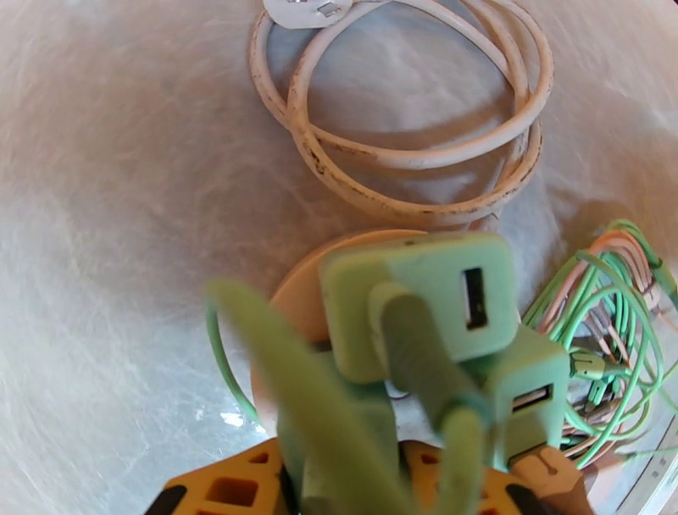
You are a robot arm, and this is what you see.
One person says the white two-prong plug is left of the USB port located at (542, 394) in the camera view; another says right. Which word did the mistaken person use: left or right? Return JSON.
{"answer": "right"}
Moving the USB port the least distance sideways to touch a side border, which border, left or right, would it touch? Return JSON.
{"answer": "right"}
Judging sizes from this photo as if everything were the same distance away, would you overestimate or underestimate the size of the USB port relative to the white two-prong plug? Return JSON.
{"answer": "overestimate"}
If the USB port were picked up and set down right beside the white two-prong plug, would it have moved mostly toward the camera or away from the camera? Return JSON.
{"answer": "away from the camera"}
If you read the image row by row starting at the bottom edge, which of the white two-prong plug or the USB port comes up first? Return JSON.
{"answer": "the USB port"}
